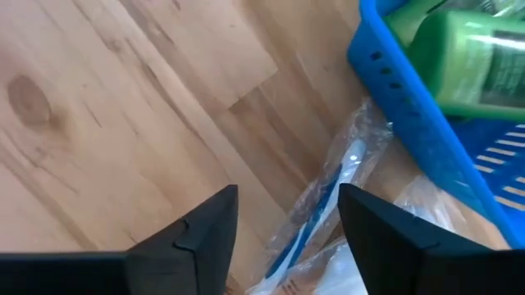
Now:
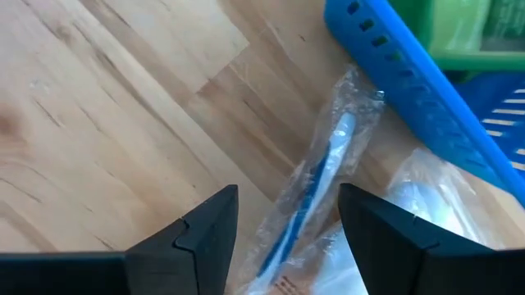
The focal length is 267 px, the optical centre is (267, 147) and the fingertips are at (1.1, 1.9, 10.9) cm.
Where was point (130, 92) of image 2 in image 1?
[167, 102]
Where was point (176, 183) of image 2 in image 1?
[201, 188]
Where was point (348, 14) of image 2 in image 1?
[370, 59]
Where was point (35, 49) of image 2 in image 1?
[89, 57]
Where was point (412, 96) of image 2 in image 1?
[417, 133]
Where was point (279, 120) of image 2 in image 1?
[299, 140]
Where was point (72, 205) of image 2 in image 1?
[106, 199]
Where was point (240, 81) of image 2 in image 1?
[267, 102]
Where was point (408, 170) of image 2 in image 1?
[409, 195]
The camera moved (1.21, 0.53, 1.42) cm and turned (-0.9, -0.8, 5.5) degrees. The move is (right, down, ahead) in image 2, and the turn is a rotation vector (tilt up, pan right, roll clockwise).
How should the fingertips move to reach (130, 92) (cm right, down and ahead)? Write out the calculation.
In image 1: (167, 102)
Lens distortion: small
Without the rotation = (167, 102) rotated by (0.9, 0.8, -5.5) degrees = (167, 108)
Shift in x = 167 - 130 = 37 px
Pixels from centre = 167 - 267 = -100 px
Depth = (focal length * move right - pixels from centre * move ahead) / shift = (267 * 1.21 - (-100) * 1.42) / 37 = (323.07 - (-142)) / 37 = 465.07 / 37 = 12.6 cm
Right of the camera = (x - centre x) * depth / focal length = (130 - 267) * 12.6 / 267 = -6.5 cm
Down from the camera = (y - centre y) * depth / focal length = (92 - 147) * 12.6 / 267 = -2.6 cm
From the fingertips = (right, down, depth) - fingertips = (-6.5, -2.6, 12.6) - (1.1, 1.9, 10.9) = (-7.6, -4.5, 1.7) cm
Between the fingers? no
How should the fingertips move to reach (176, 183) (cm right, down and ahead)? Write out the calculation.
In image 1: (201, 188)
Lens distortion: small
Without the rotation = (201, 188) rotated by (0.9, 0.8, -5.5) degrees = (209, 190)
Shift in x = 209 - 176 = 33 px
Pixels from centre = 209 - 267 = -58 px
Depth = (focal length * move right - pixels from centre * move ahead) / shift = (267 * 1.21 - (-58) * 1.42) / 33 = (323.07 - (-82.36)) / 33 = 405.43 / 33 = 12.3 cm
Right of the camera = (x - centre x) * depth / focal length = (176 - 267) * 12.3 / 267 = -4.2 cm
Down from the camera = (y - centre y) * depth / focal length = (183 - 147) * 12.3 / 267 = 1.7 cm
From the fingertips = (right, down, depth) - fingertips = (-4.2, 1.7, 12.3) - (1.1, 1.9, 10.9) = (-5.3, -0.2, 1.4) cm
Between the fingers? no
